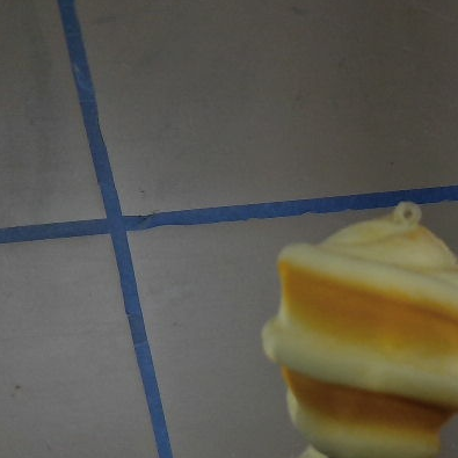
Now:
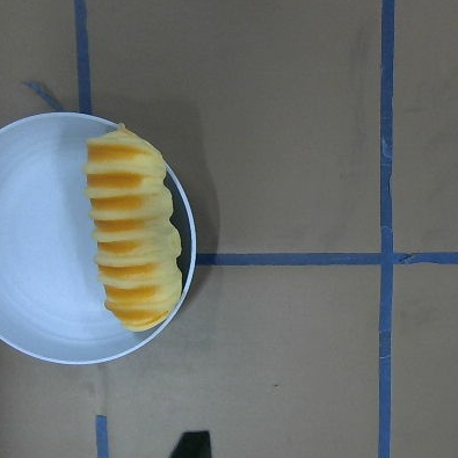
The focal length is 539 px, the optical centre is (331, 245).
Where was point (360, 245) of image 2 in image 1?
[77, 211]
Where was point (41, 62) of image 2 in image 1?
out of view
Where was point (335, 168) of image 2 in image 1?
[21, 112]
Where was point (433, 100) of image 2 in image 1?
[132, 2]
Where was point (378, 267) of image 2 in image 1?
[107, 236]
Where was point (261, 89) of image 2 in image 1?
out of view
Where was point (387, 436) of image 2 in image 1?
[164, 431]
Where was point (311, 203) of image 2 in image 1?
[0, 162]
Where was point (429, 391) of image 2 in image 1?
[203, 378]
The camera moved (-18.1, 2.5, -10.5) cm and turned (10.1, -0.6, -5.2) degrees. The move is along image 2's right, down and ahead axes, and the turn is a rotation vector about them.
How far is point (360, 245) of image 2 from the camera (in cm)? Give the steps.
Match in image 1: (77, 211)
Lens distortion: small
Corrected for the turn = (77, 211) rotated by (-10.1, 0.6, 5.2) degrees = (83, 283)
Parallax in x = 83 − 360 = -277 px
Pixels from centre = 83 − 331 = -248 px
Depth = (focal length × move right − pixels from centre × move ahead) ÷ parallax = (539 × (-18.1) − (-248) × (-10.5)) ÷ (-277) = (-9755.9 − 2604) ÷ (-277) = -12359.9 ÷ (-277) = 44.6 cm
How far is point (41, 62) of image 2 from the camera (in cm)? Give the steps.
Match in image 1: out of view, so can't triangulate
Estimated depth ≈ 43.4 cm
